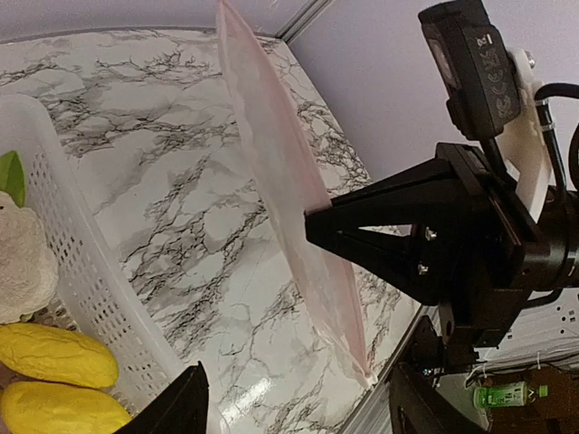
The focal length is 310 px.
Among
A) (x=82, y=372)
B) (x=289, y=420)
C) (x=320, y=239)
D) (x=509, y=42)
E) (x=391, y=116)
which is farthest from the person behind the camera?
(x=391, y=116)

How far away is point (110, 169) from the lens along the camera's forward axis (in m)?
0.307

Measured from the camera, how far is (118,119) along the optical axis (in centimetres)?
33.0

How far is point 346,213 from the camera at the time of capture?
14.3 centimetres

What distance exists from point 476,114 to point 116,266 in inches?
8.85

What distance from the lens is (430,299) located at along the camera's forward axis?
136 mm

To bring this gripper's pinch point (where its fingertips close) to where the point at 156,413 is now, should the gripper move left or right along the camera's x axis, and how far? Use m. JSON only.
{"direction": "left", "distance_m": 0.036}

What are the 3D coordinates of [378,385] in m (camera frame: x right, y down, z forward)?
(0.139, 0.270, 0.446)

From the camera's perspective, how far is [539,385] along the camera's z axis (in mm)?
534

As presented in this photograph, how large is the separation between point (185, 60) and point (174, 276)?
0.356 meters

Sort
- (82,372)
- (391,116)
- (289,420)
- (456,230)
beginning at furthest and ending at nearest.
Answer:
(391,116) > (289,420) > (82,372) > (456,230)

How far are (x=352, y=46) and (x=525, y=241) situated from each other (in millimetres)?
662

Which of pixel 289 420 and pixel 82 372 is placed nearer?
pixel 82 372

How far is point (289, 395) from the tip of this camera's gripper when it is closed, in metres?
0.303

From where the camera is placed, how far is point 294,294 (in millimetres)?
412

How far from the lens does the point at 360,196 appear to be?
147 mm

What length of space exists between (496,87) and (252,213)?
14.18 inches

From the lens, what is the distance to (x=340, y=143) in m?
0.633

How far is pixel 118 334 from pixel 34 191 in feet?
0.499

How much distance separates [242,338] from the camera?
0.339 metres

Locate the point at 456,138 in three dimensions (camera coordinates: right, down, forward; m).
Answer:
(0.328, -0.171, 0.546)

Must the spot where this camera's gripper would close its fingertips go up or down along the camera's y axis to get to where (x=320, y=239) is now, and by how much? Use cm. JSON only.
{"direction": "up", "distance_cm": 4.5}

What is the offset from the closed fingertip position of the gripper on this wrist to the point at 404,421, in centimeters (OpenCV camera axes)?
(3.3, 0.8, -1.6)

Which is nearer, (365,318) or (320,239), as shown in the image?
(320,239)

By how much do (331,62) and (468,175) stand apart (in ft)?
2.108

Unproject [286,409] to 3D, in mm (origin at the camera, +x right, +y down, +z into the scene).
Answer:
(-11, 234, 335)

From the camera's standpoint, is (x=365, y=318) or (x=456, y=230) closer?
(x=456, y=230)
